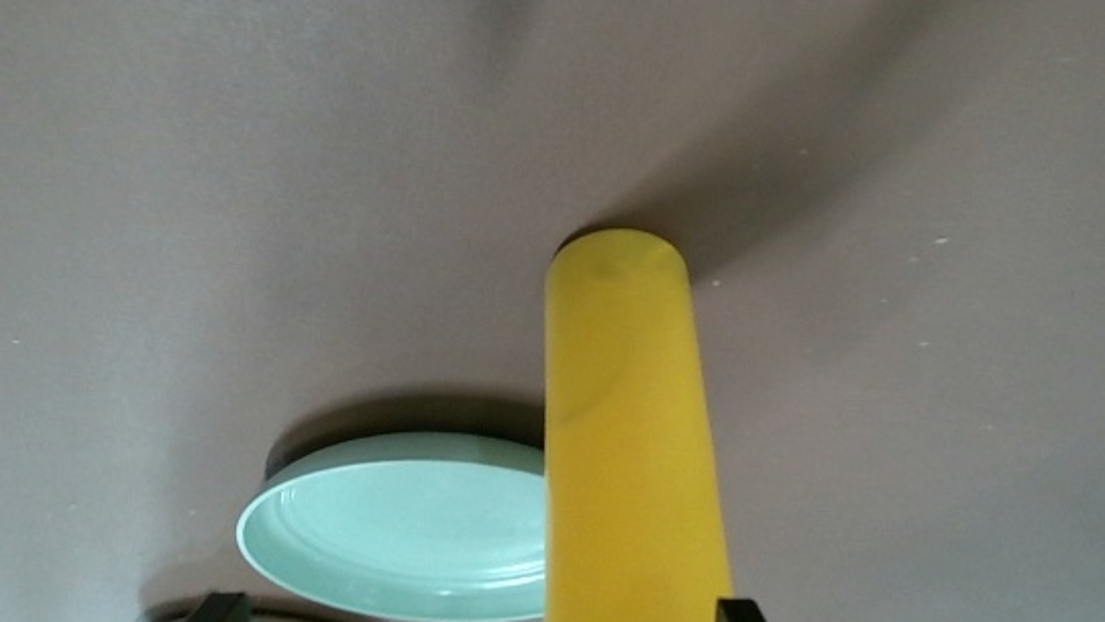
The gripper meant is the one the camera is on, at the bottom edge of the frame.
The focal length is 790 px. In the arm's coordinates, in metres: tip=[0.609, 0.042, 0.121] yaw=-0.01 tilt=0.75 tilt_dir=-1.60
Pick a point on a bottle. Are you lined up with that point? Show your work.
Bottle: pixel (635, 527)
Where the gripper would land if lowered vertically: (509, 209)
Error right in the image ≈ 0.032 m
Error up in the image ≈ -0.009 m
Image right, in the arm's axes = (cos(yaw), sin(yaw)) = (cos(-0.01), sin(-0.01)) = (1.000, -0.010)
Image up, in the arm's axes = (-sin(yaw), cos(yaw)) = (0.010, 1.000)
Move = error right * image right + error up * image up = 0.032 * (1.000, -0.010) + (-0.009) * (0.010, 1.000) = (0.032, -0.009) m
Goal = tip + move = (0.609, 0.042) + (0.032, -0.009) = (0.641, 0.033) m
Length of the move = sqrt(0.032^2 + (-0.009)^2) = 0.033 m
Lined up (within 0.02 m)? 0.033 >= 0.02, so no
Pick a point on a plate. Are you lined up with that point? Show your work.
Plate: pixel (400, 527)
Where the gripper would land if lowered vertically: (509, 209)
Error right in the image ≈ -0.064 m
Error up in the image ≈ -0.217 m
Image right, in the arm's axes = (cos(yaw), sin(yaw)) = (cos(-0.01), sin(-0.01)) = (1.000, -0.010)
Image up, in the arm's axes = (-sin(yaw), cos(yaw)) = (0.010, 1.000)
Move = error right * image right + error up * image up = -0.064 * (1.000, -0.010) + (-0.217) * (0.010, 1.000) = (-0.066, -0.216) m
Goal = tip + move = (0.609, 0.042) + (-0.066, -0.216) = (0.543, -0.174) m
Length of the move = sqrt((-0.066)^2 + (-0.216)^2) = 0.226 m
Lined up (within 0.02 m)? 0.226 >= 0.02, so no
